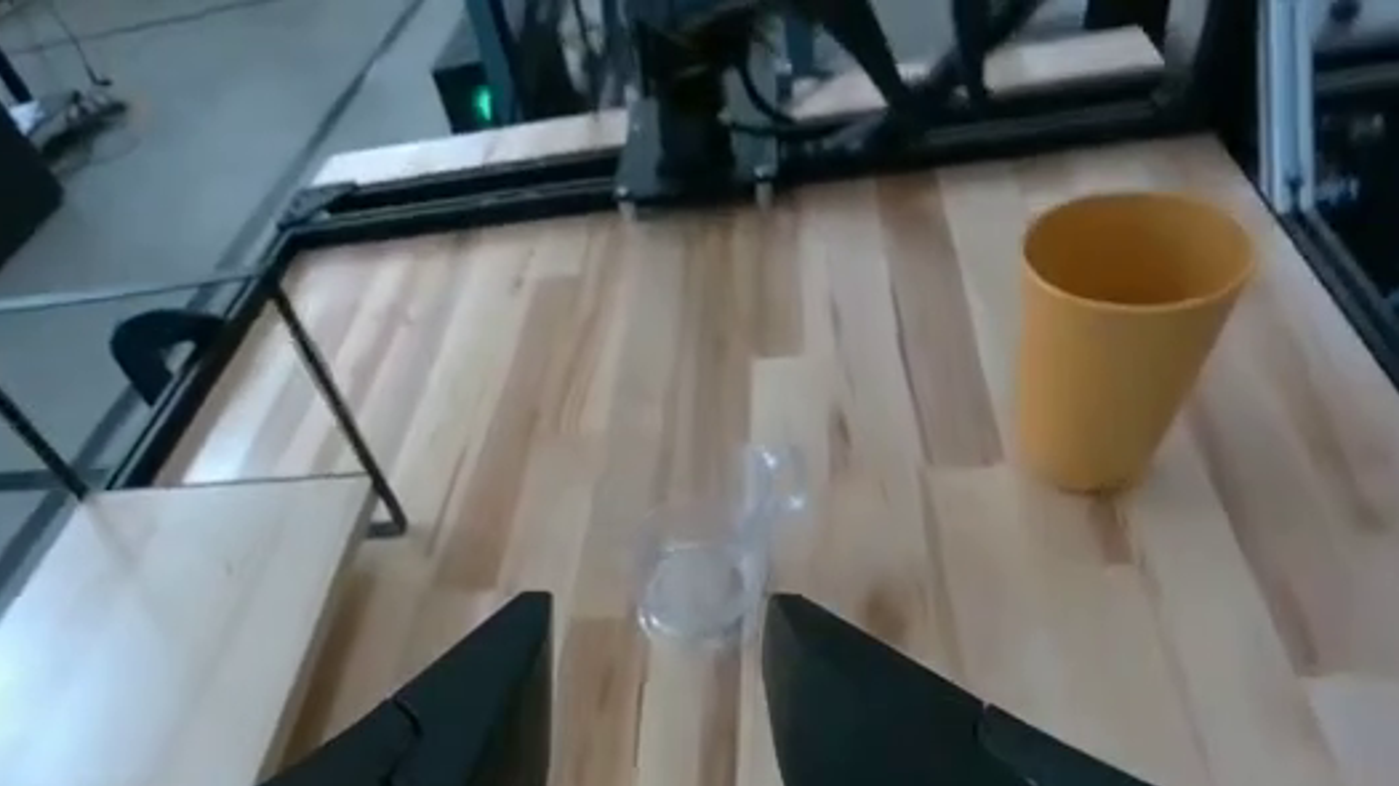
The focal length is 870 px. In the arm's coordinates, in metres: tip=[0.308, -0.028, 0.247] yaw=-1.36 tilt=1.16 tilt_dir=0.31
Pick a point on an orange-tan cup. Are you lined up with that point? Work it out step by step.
Orange-tan cup: pixel (1136, 257)
Where the gripper would land, going straight down: below the picture
Offset right in the picture ≈ 0.206 m
Offset up in the picture ≈ 0.290 m
Picture right, in the arm's axes = (cos(yaw), sin(yaw)) = (cos(-1.36), sin(-1.36)) = (0.209, -0.978)
Picture up, in the arm's axes = (-sin(yaw), cos(yaw)) = (0.978, 0.209)
Move = offset right * picture right + offset up * picture up = 0.206 * (0.209, -0.978) + 0.290 * (0.978, 0.209) = (0.327, -0.141) m
New position = tip + move = (0.308, -0.028) + (0.327, -0.141) = (0.635, -0.169) m
Distance to move = sqrt(0.327^2 + (-0.141)^2) = 0.356 m
Lined up (within 0.02 m)? 0.356 >= 0.02, so no
